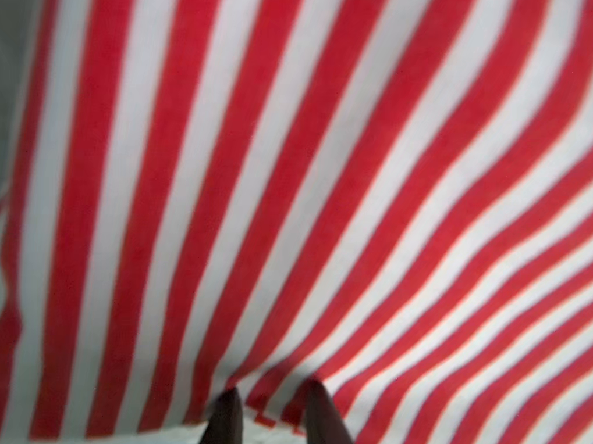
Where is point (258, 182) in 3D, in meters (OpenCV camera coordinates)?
(-0.008, -0.008, 0.082)

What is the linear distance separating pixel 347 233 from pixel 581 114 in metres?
0.047

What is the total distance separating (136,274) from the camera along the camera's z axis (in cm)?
9.0

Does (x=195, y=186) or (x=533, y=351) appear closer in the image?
(x=195, y=186)

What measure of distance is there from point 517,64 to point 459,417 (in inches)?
3.68

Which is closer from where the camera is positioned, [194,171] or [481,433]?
[194,171]

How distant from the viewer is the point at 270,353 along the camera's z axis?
0.332 feet

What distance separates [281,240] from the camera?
89mm

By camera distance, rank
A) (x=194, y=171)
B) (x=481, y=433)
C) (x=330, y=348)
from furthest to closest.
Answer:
(x=481, y=433)
(x=330, y=348)
(x=194, y=171)

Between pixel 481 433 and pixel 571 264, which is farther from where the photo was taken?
pixel 481 433

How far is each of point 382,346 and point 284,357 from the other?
0.080 feet

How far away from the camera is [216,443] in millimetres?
77

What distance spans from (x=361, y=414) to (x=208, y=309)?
0.051 meters

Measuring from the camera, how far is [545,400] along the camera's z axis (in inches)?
4.62

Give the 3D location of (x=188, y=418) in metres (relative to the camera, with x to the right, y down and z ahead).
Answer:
(-0.030, 0.050, 0.111)

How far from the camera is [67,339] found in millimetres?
96

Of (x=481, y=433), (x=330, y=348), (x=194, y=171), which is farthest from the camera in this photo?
(x=481, y=433)

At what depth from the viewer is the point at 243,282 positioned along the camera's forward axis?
0.305 ft

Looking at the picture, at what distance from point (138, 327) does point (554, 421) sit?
0.384 feet

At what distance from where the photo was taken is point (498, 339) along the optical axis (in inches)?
4.18

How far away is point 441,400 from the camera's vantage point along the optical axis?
0.115 m

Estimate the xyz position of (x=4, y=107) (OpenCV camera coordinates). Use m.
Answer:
(-0.059, -0.021, 0.073)

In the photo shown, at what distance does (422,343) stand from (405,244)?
0.028 metres
